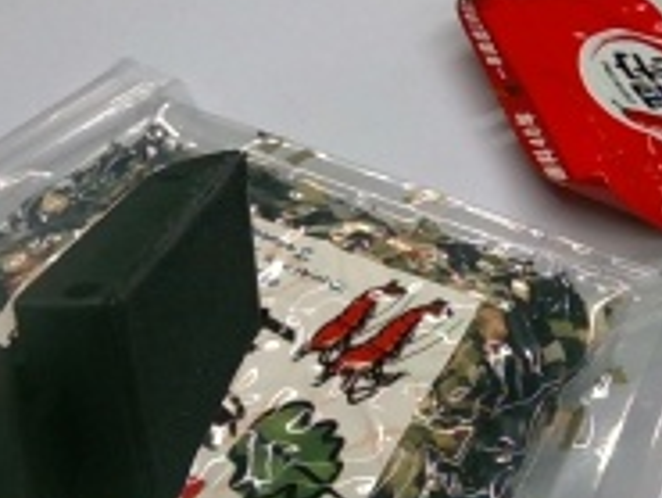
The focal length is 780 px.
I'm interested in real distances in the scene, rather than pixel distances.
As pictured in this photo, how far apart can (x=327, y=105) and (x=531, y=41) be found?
0.292ft

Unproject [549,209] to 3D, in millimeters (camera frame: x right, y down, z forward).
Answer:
(76, -14, 261)

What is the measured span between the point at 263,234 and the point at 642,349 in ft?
0.387

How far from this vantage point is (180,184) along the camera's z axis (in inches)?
3.99

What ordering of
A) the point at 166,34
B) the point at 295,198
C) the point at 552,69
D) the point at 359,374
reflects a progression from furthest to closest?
the point at 166,34
the point at 552,69
the point at 295,198
the point at 359,374

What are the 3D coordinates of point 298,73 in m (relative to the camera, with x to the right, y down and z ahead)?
(-0.012, -0.073, 0.330)

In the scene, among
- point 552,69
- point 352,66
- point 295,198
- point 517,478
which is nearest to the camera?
point 517,478

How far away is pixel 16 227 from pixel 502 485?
16.7 cm

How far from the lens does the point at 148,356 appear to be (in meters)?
0.081

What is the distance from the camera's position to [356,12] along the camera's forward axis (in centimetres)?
36.3

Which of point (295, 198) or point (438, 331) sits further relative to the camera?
point (295, 198)

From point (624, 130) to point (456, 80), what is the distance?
76 millimetres

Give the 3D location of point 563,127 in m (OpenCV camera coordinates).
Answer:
(0.085, -0.045, 0.274)

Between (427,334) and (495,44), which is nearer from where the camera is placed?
(427,334)

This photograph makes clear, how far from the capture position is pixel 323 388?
202 millimetres

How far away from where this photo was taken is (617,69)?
30.6 cm

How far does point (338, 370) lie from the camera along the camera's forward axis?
206 millimetres

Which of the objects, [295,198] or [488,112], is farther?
[488,112]

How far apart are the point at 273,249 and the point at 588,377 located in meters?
0.100

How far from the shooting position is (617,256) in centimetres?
24.2

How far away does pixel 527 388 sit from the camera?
0.654 ft

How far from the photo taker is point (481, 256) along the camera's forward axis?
0.236 metres

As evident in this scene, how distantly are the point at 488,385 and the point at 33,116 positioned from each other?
0.211 metres
